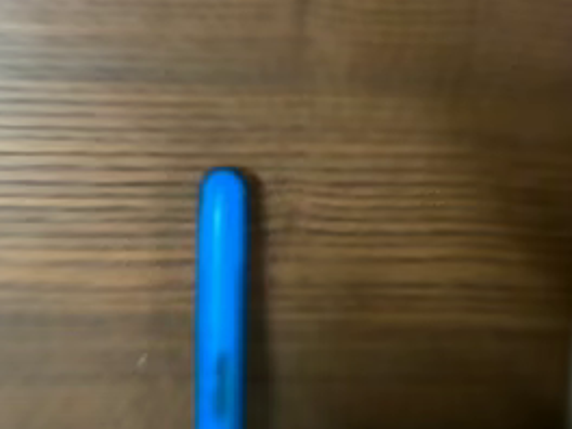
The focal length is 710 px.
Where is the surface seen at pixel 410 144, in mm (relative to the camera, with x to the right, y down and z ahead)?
(27, -15, 159)

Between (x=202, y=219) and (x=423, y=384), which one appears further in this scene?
(x=423, y=384)

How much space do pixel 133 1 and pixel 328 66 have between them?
4.2 cm

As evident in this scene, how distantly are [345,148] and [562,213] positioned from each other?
53mm

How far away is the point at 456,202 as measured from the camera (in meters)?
0.162

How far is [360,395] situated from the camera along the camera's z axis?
16.9cm

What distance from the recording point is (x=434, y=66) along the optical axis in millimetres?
156

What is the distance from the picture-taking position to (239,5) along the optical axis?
5.86 inches

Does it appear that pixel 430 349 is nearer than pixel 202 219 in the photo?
No

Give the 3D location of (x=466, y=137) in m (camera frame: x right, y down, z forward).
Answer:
(0.039, -0.016, 0.160)

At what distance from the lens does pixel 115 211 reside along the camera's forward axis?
154mm

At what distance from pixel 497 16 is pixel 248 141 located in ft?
0.192

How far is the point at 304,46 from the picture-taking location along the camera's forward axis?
0.499 ft

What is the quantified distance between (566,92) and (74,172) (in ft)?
0.356

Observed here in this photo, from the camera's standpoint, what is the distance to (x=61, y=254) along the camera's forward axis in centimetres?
15.4

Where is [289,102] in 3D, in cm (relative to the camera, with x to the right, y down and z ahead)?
(0.0, -2.3, 15.4)

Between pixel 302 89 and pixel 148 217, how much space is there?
4.3 cm

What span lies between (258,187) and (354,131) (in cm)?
2.4

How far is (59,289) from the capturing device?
155mm

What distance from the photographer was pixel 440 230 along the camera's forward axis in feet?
0.536
